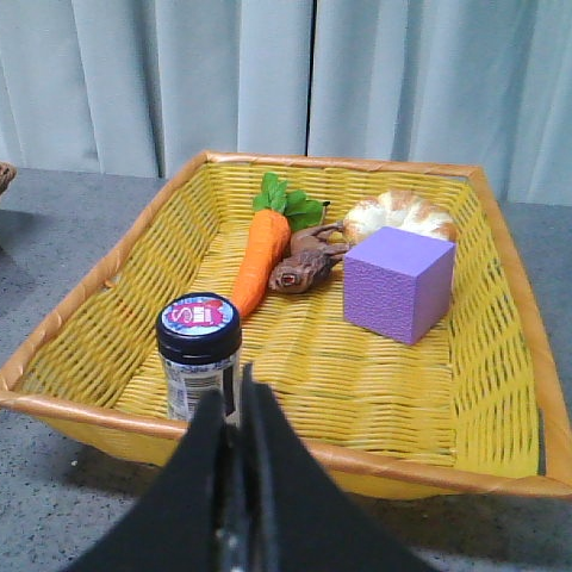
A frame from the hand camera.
From this photo, how wide is the purple block seen at (398, 271)? No need to be exact.
3 inches.
The yellow basket seen at (459, 411) and the toy carrot seen at (284, 213): which of them is farther from the lens?
The toy carrot.
If I'm looking through this camera, how far away is the purple block seen at (398, 271)? No need to be exact.
16 inches.
camera to the jar seen at (199, 324) distance pls
No need to be exact.
13 inches.
